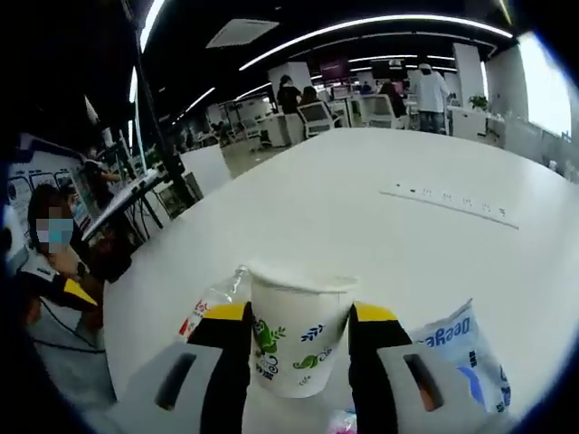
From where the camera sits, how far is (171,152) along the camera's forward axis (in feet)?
1.52

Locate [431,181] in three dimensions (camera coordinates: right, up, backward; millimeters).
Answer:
(277, 81, -322)

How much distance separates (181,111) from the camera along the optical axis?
4.22 meters

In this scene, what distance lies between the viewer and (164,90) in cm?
314.6

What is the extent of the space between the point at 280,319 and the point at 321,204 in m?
0.28

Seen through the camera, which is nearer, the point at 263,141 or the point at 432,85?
the point at 432,85

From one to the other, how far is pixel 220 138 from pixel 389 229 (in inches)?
234.70

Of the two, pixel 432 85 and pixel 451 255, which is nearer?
pixel 451 255

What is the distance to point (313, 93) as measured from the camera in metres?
2.41

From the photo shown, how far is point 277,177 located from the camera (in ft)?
1.64

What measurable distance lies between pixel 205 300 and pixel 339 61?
359.5 centimetres

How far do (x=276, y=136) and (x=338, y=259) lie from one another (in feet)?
13.71

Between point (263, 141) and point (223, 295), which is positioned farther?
point (263, 141)

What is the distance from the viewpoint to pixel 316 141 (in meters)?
0.75

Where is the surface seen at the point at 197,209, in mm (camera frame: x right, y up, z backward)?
(-275, 30, -473)

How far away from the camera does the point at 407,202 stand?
286mm

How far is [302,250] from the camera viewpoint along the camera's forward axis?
26.0 centimetres

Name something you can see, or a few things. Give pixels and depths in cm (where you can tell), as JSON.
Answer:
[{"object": "bottle", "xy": [215, 299], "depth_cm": 15.2}, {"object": "paper cup", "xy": [298, 336], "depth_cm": 8.1}, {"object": "packet", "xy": [460, 353]}]
